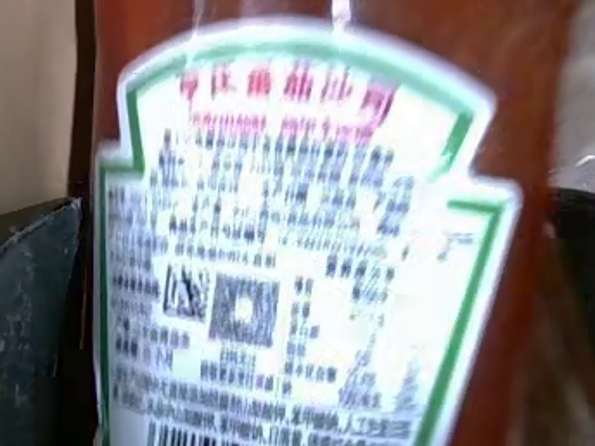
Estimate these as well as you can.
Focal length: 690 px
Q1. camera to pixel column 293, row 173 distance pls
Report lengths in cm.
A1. 7.9

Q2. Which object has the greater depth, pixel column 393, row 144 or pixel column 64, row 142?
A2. pixel column 64, row 142

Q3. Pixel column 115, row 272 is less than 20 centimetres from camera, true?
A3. Yes.

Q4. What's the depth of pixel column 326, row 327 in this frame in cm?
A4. 8.0

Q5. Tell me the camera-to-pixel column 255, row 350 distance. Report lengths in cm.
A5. 8.0

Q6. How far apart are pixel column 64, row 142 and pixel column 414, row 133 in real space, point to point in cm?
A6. 5.2

